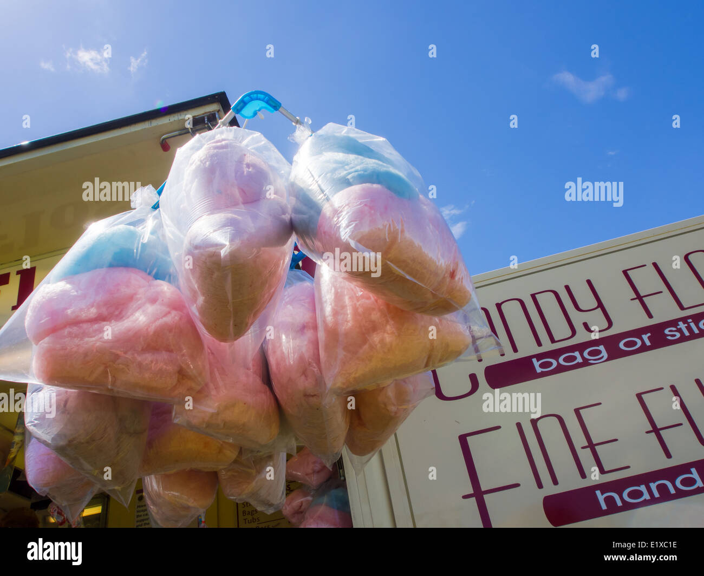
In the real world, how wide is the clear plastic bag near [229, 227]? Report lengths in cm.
19.8 centimeters
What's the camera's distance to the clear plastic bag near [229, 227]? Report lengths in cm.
87.6 centimeters
